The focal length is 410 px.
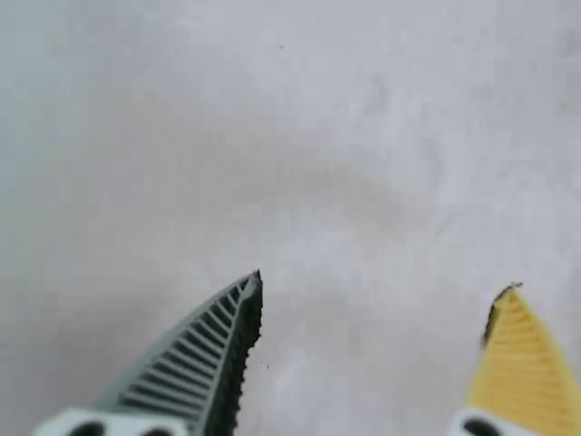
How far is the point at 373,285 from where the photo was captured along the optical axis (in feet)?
0.56

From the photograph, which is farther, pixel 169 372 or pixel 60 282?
pixel 60 282

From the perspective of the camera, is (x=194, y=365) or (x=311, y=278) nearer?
(x=194, y=365)

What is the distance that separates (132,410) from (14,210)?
15.1 cm

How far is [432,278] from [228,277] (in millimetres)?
86

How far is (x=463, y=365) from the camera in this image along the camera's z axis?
167mm

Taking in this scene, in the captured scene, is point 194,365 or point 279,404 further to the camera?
point 279,404

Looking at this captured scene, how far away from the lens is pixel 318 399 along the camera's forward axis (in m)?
0.17

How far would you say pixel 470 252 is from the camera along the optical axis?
171 millimetres

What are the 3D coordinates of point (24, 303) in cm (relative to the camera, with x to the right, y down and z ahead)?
(-12.2, 3.8, 18.7)

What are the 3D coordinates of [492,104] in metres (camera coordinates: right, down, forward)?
(0.084, -0.048, 0.172)

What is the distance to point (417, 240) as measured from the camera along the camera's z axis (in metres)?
0.17

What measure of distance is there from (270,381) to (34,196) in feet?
0.44

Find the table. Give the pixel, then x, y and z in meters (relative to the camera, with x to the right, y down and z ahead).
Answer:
(272,136), at (-0.008, -0.035, 0.175)

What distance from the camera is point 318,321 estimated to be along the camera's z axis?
173 mm

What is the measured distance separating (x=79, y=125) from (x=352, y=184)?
4.88 inches

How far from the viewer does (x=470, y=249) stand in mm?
171

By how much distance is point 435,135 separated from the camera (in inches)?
6.82
